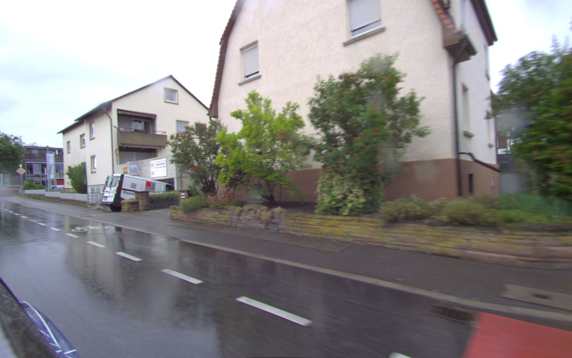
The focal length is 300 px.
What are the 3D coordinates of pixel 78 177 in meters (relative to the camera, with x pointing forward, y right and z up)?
(26.80, -18.31, 0.01)

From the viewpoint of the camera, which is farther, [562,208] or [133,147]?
[133,147]

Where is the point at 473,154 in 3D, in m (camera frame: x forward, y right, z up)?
(7.06, 4.55, 0.54)

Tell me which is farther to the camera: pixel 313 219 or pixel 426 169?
pixel 426 169

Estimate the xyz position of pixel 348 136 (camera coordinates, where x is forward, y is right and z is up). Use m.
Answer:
(6.66, 1.50, 0.89)

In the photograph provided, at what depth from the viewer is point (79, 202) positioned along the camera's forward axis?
18692 millimetres

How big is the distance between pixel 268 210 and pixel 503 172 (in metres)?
5.60

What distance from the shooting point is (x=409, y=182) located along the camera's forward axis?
25.3 ft

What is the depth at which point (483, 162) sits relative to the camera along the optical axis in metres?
6.93

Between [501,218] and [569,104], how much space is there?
88.2 inches

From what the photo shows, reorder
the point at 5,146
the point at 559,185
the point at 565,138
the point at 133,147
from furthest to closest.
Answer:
the point at 5,146 → the point at 133,147 → the point at 559,185 → the point at 565,138

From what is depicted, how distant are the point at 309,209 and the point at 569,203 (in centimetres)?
505

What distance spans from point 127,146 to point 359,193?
68.8 feet

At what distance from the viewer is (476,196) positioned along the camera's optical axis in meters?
5.88

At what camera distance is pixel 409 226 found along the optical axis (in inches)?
215

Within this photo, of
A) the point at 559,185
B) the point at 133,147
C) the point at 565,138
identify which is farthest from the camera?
the point at 133,147

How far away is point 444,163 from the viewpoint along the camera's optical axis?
7168 mm

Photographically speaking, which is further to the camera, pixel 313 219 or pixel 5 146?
pixel 5 146

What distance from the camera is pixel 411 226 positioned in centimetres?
544

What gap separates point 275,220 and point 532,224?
16.7ft

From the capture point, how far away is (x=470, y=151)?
707 centimetres

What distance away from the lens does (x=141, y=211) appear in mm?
14014

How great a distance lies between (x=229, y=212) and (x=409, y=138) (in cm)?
530
